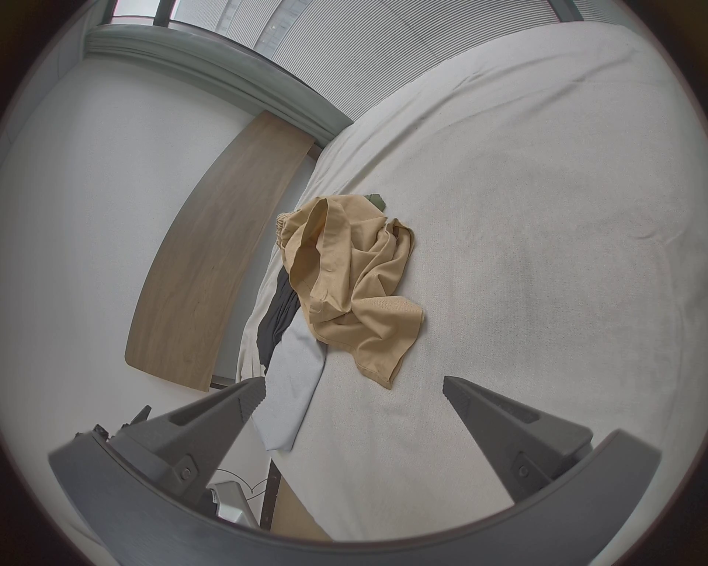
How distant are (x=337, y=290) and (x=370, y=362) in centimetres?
10.3

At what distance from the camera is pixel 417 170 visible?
1.041 ft

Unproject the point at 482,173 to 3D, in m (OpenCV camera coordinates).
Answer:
(0.179, -0.154, 0.210)

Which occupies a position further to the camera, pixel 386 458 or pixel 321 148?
pixel 321 148

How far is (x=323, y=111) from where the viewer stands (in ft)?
2.785

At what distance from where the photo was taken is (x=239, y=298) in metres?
0.789

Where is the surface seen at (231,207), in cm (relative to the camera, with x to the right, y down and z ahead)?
(-56.7, -35.4, 75.7)

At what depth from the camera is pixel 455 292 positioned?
19.6 cm

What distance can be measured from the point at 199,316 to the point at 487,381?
0.911m

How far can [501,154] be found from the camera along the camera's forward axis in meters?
0.191

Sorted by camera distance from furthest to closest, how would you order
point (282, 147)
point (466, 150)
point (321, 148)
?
point (321, 148) > point (282, 147) > point (466, 150)

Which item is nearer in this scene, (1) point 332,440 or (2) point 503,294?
(2) point 503,294

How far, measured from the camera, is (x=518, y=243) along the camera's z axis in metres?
0.156

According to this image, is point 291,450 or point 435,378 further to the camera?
point 291,450

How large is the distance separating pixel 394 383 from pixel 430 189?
0.947ft

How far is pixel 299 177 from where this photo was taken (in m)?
1.070

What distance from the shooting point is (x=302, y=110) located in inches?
33.02

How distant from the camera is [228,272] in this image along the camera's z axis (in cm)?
73.7

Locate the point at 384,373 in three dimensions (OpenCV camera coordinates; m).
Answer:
(0.037, 0.108, 0.216)

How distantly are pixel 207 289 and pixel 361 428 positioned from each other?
79.4 centimetres

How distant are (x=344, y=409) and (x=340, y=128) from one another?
1.315 meters

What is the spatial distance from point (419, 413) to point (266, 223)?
95.0 cm

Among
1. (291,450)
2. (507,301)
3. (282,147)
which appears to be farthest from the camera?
(282,147)
